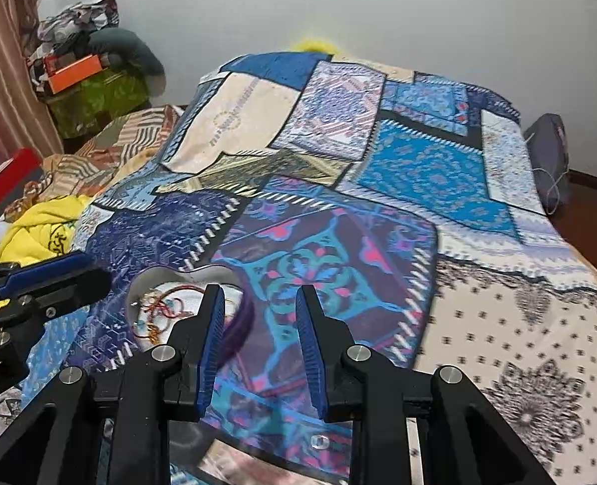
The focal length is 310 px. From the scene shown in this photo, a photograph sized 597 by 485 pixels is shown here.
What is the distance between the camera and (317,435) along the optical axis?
187mm

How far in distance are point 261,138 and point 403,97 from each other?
1.048 feet

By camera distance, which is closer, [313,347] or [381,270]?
[313,347]

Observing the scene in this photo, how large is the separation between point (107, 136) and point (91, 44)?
645mm

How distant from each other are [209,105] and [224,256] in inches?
16.77

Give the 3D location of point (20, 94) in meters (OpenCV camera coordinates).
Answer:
(-1.531, -0.816, 1.034)

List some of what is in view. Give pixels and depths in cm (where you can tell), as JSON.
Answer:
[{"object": "purple band", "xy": [243, 321]}, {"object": "dish", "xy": [155, 279], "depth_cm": 24.5}, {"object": "orange box", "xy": [73, 71], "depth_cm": 100.7}]

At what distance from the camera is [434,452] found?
5.8cm

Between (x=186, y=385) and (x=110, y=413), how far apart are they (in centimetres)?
2.4

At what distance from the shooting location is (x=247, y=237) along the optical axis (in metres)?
0.293

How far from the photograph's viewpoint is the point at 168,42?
1287mm

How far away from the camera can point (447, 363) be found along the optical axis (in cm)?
21.4

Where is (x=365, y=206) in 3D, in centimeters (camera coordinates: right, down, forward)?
(7.2, -3.7, 32.2)

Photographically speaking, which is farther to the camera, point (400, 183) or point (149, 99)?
point (149, 99)

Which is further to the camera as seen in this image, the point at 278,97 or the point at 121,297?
the point at 278,97

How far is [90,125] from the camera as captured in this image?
1240 millimetres

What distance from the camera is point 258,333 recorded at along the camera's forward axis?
239mm

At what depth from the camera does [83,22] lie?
3.223 ft
